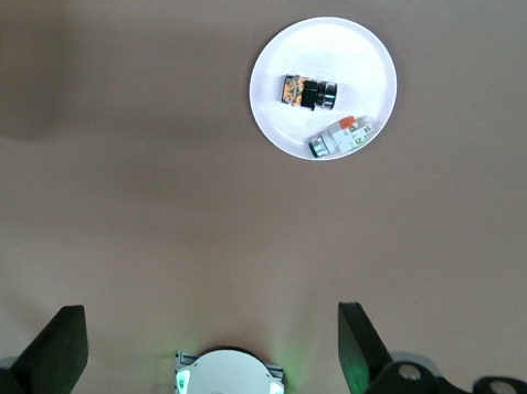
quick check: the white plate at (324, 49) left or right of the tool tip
Right
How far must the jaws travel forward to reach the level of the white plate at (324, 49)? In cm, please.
38.9 cm
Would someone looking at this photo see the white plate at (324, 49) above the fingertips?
Yes
